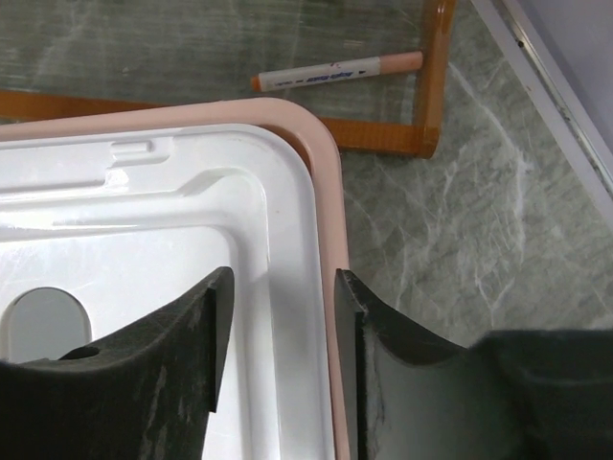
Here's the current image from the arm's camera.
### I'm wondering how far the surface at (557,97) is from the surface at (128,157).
~33.2 centimetres

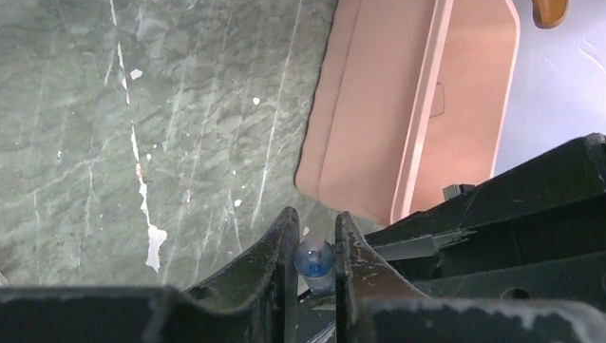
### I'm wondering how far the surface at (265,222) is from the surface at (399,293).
~34.5 centimetres

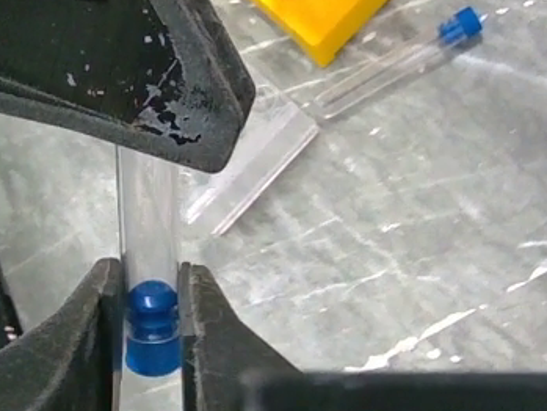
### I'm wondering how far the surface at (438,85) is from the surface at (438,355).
~12.3 centimetres

